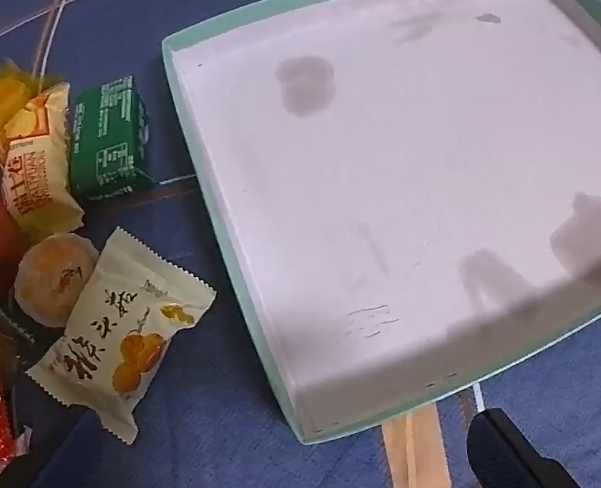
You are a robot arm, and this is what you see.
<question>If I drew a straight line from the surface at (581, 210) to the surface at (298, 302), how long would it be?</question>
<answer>about 15.9 cm</answer>
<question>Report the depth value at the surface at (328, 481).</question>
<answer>about 17.0 cm</answer>
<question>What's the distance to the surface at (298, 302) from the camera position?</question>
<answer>about 19.9 cm</answer>
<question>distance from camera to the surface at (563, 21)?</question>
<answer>about 25.4 cm</answer>
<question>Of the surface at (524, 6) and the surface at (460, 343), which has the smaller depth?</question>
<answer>the surface at (460, 343)</answer>
